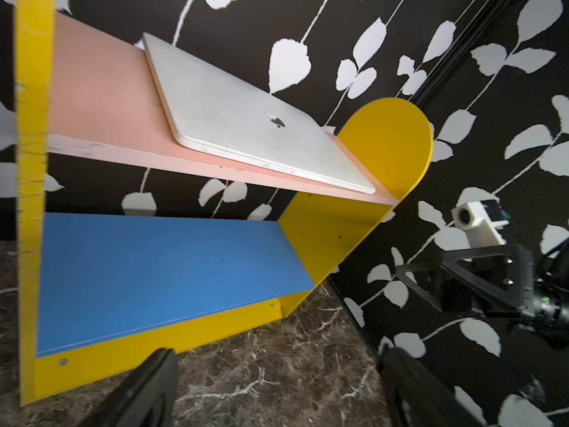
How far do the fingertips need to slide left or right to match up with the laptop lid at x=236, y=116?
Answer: left by 45 millimeters
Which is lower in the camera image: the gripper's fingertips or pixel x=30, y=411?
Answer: pixel x=30, y=411
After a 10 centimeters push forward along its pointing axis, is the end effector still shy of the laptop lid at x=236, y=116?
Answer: yes
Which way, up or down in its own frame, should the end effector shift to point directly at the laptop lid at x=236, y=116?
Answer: up
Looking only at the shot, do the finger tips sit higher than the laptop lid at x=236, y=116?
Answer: no
